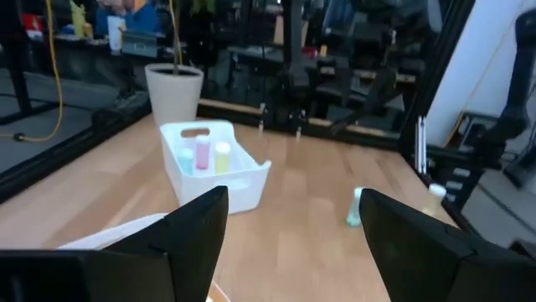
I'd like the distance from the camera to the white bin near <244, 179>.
About 40 centimetres.
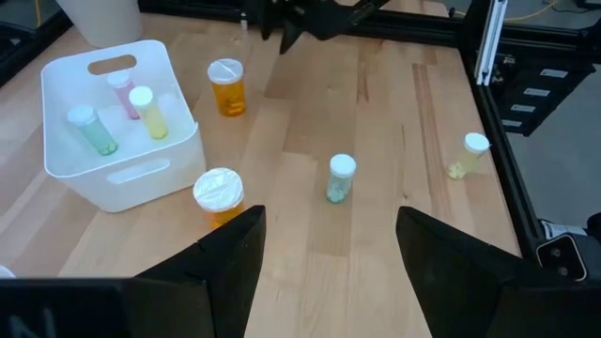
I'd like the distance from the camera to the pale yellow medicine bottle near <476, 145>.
About 34 centimetres.
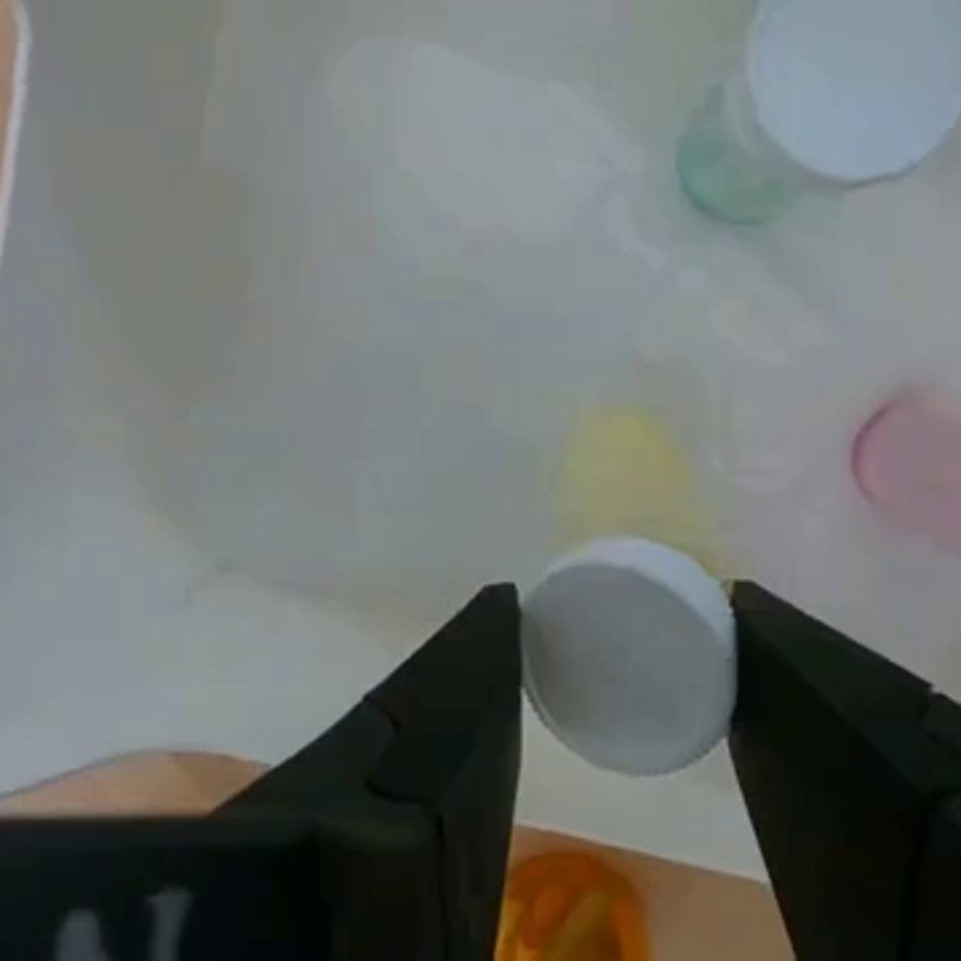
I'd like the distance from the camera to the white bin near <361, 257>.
About 16 centimetres.
